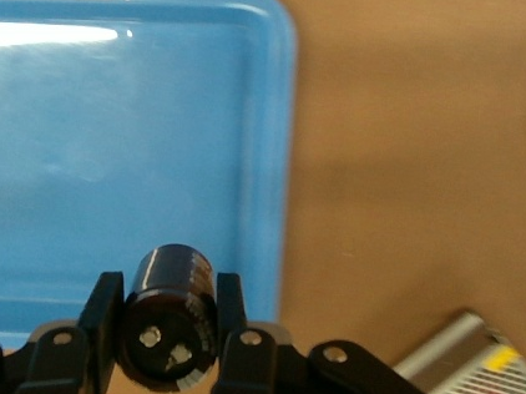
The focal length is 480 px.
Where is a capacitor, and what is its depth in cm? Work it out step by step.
Position in the image: (170, 309)
Endpoints: (122, 317), (217, 317)
Apparent span = 217 − 122 = 95 px
Physical span ≈ 2.6 cm
Depth = focal length × physical span ÷ apparent span = 480 × 2.6 ÷ 95 = 13.1 cm
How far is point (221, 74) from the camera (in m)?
0.345
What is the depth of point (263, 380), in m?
0.097
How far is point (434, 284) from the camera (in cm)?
37.3
